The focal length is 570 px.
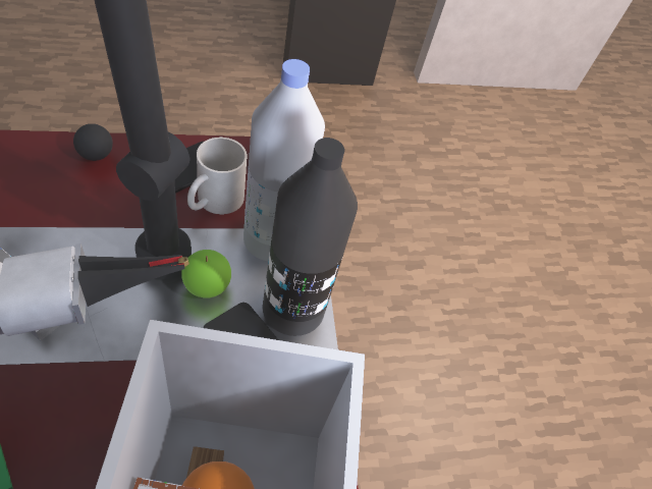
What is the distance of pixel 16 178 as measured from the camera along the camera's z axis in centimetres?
86.3

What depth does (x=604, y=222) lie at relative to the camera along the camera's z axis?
2006 mm

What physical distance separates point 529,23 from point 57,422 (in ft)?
6.881

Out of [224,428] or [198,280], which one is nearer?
[224,428]

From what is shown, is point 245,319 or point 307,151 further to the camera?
point 245,319

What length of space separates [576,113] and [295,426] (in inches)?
83.72

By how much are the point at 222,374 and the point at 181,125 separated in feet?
5.025

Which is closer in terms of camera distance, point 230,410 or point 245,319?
point 230,410

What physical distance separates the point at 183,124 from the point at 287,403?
152.8cm

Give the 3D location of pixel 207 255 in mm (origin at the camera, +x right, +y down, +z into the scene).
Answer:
(-158, 14, 763)

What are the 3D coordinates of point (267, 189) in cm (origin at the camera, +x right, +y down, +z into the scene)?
(-7.4, -6.9, 72.4)

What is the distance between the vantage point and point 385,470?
54.46 inches

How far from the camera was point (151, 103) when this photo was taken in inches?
22.78

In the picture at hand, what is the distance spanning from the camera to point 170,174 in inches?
25.79

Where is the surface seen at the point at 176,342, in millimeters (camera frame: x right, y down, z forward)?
(-138, 91, 532)

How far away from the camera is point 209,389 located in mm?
614

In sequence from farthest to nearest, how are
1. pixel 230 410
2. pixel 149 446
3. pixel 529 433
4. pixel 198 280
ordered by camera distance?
pixel 529 433 > pixel 198 280 > pixel 230 410 > pixel 149 446

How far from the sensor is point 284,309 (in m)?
0.729

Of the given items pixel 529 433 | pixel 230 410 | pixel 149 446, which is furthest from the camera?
pixel 529 433

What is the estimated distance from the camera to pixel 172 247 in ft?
2.534

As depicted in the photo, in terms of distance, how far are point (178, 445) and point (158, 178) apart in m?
0.310

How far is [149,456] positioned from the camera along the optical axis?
1.910 feet

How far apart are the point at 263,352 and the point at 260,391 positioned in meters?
0.092
